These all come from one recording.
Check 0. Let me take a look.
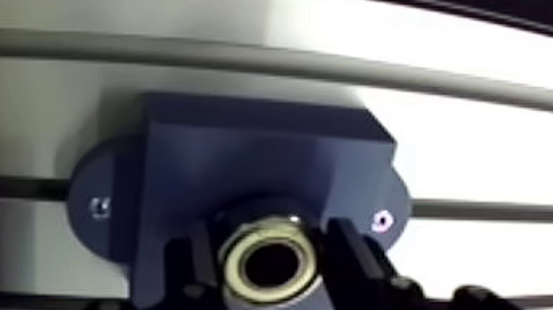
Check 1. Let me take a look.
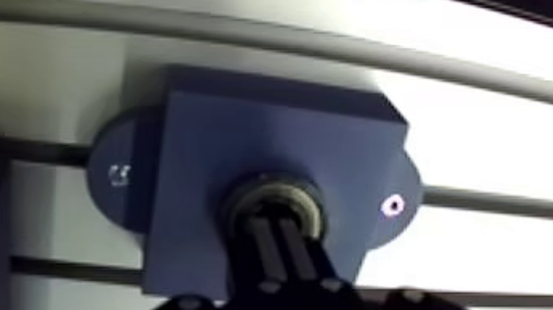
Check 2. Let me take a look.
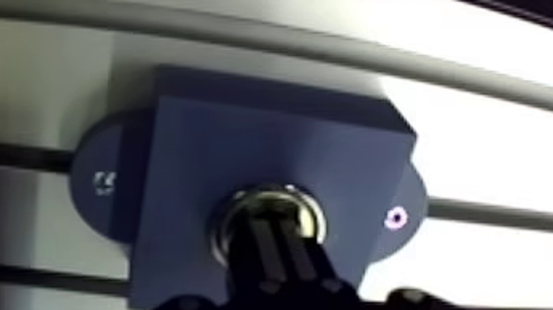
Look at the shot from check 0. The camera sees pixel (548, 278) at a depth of 27.2 centimeters.
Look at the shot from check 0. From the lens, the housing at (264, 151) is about 17.7 centimeters away.
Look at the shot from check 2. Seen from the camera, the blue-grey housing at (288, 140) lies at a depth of 17.0 centimeters.
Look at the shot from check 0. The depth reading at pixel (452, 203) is 24.2 centimeters.
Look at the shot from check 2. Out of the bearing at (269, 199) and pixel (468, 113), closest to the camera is the bearing at (269, 199).
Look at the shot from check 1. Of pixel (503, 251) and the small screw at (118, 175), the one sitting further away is pixel (503, 251).
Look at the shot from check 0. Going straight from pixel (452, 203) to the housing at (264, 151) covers 10.1 centimeters.
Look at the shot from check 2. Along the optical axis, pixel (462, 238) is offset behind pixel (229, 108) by 7.0 centimeters.
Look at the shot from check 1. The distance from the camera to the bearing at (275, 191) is 18.5 centimeters.
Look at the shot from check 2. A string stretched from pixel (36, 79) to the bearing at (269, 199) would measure 7.7 centimeters.
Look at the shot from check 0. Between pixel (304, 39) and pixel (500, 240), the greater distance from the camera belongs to pixel (500, 240).
